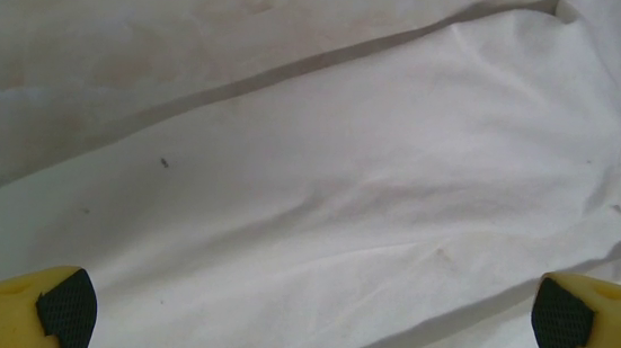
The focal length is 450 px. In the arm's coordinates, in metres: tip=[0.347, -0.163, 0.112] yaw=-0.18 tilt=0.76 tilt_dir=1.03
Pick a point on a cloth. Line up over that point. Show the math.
Cloth: pixel (365, 214)
Going straight down, the gripper lands at: (237, 267)
Error right in the picture ≈ 0.058 m
Error up in the picture ≈ 0.023 m
Picture right, in the arm's axes = (cos(yaw), sin(yaw)) = (cos(-0.18), sin(-0.18)) = (0.984, -0.179)
Picture up, in the arm's axes = (-sin(yaw), cos(yaw)) = (0.179, 0.984)
Move = error right * picture right + error up * picture up = 0.058 * (0.984, -0.179) + 0.023 * (0.179, 0.984) = (0.061, 0.012) m
Target = tip + move = (0.347, -0.163) + (0.061, 0.012) = (0.408, -0.151) m
Distance to move = sqrt(0.061^2 + 0.012^2) = 0.062 m
Lined up before moving (within 0.02 m)? 0.062 >= 0.02, so no
